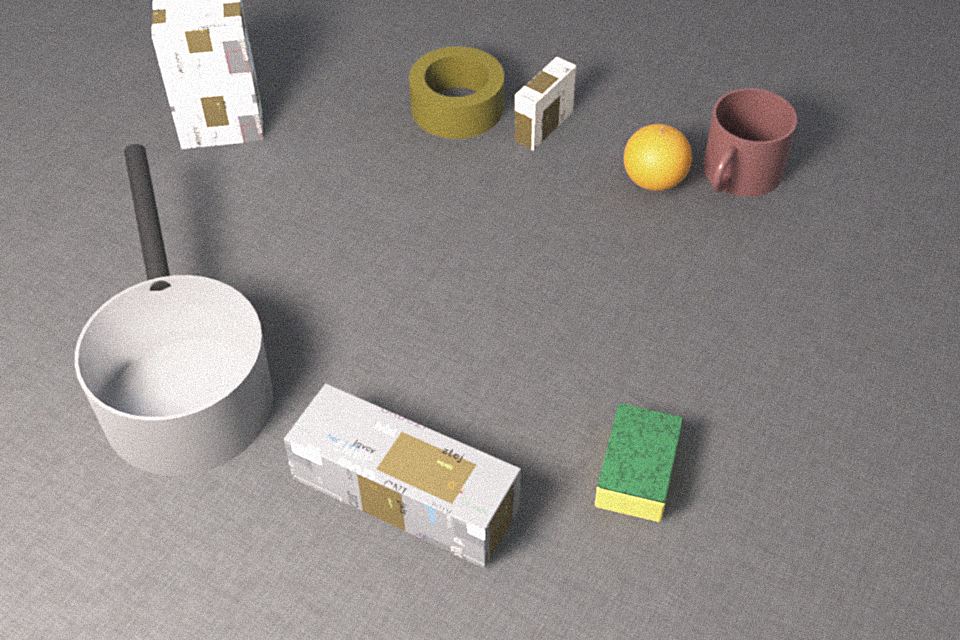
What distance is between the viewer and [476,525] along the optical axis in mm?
1025

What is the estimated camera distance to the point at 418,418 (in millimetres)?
1178

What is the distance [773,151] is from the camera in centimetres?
132.0

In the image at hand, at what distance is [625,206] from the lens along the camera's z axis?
53.55 inches

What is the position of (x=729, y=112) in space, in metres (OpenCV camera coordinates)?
(0.284, -0.237, 1.383)

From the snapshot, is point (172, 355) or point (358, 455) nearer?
point (358, 455)

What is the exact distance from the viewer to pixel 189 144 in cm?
142.1

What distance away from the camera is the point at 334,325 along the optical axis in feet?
4.11

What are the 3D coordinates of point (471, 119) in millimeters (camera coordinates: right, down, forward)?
(-10, -234, 1414)

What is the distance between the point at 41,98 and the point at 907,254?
3.392ft

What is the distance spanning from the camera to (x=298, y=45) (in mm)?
1548

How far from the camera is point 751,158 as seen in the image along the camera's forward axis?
132.4 cm

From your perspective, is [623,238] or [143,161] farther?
[623,238]

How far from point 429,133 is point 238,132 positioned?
22.4 centimetres

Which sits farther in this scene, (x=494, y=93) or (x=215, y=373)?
(x=494, y=93)

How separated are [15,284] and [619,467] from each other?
2.209 ft

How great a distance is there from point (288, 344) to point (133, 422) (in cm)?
21.1

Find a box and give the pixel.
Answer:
(404, 474)
